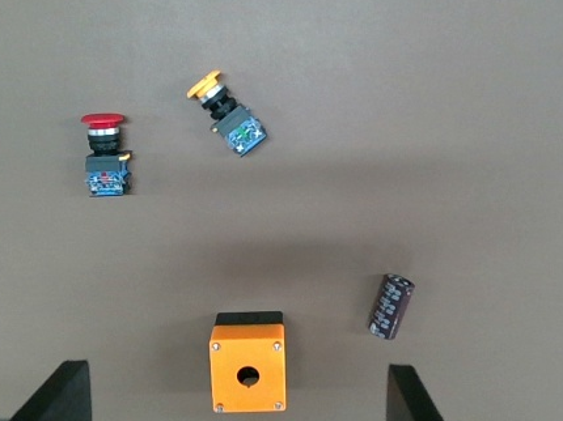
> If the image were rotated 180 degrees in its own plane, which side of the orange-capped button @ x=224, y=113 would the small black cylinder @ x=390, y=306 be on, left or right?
left
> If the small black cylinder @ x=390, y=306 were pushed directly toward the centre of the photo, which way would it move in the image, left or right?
left
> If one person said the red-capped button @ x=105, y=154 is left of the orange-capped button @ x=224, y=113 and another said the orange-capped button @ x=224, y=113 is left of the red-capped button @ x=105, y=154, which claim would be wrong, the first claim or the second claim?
the second claim
